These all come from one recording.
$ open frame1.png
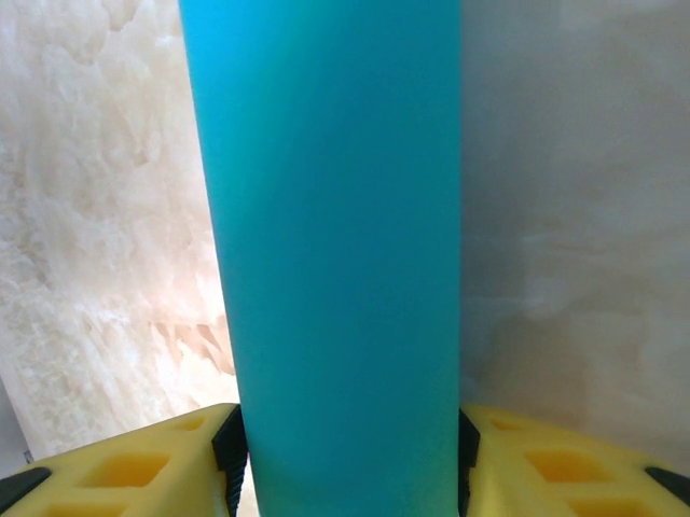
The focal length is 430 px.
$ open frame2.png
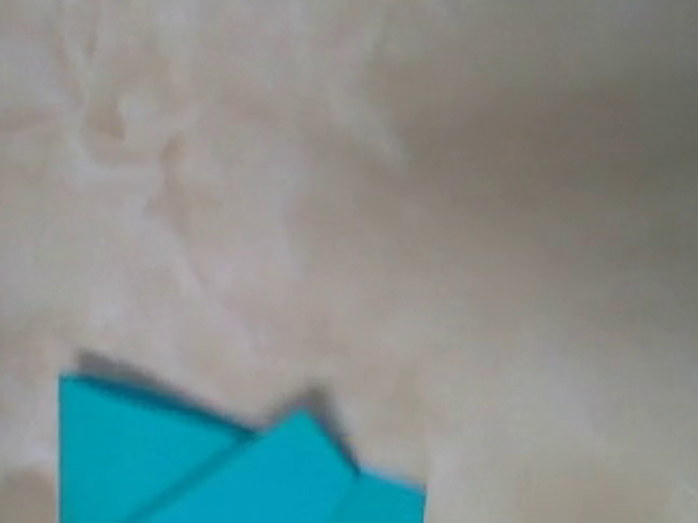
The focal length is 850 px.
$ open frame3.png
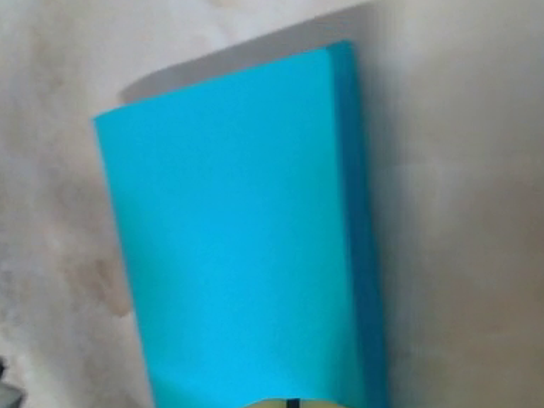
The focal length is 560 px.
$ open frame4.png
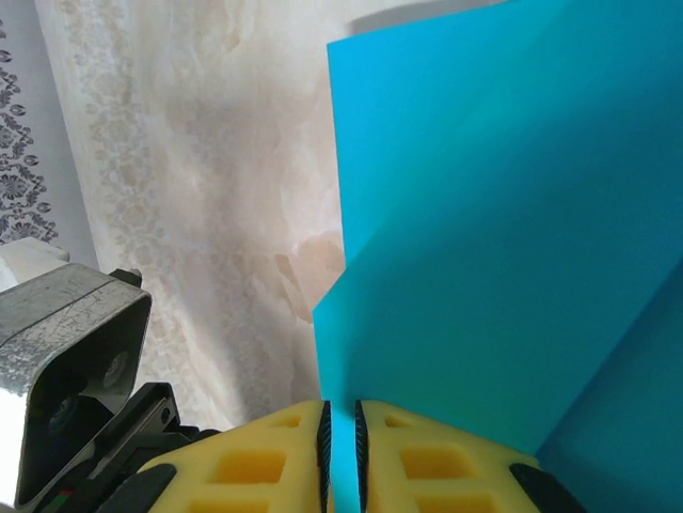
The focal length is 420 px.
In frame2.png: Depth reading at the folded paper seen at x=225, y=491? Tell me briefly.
Approximately 170 millimeters.
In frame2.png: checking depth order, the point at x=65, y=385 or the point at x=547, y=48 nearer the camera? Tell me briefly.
the point at x=547, y=48
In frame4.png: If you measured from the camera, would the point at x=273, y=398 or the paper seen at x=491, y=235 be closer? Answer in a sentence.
The paper seen at x=491, y=235 is the nearer one.
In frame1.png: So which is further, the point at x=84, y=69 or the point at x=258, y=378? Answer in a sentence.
The point at x=84, y=69 is deeper.
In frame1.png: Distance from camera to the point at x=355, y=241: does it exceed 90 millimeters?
No
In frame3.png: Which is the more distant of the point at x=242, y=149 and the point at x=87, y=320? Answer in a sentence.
The more distant is the point at x=87, y=320.
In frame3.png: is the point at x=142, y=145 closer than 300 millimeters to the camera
Yes
